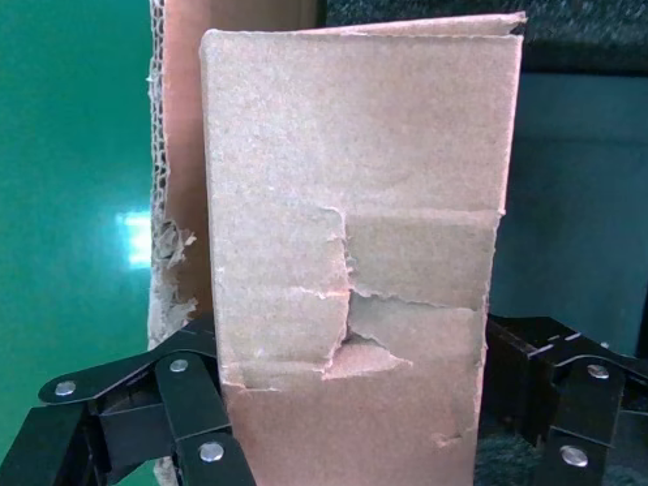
**Question:** Let me know the depth of the point at [297, 424]. Report lengths in mm.
**Answer:** 122 mm

**Question:** Compute the depth of the point at [277, 382] in camera coordinates. Report lengths in mm.
**Answer:** 119 mm

**Question:** Can you measure the point at [257, 378] to the point at [297, 424], in mm?
**Answer:** 14 mm

**Question:** what is distance of the point at [647, 460] to the camera
Report lengths in mm.
**Answer:** 112 mm

**Question:** Estimate how far from the lens the point at [257, 378] is. Report lengths in mm.
**Answer:** 119 mm

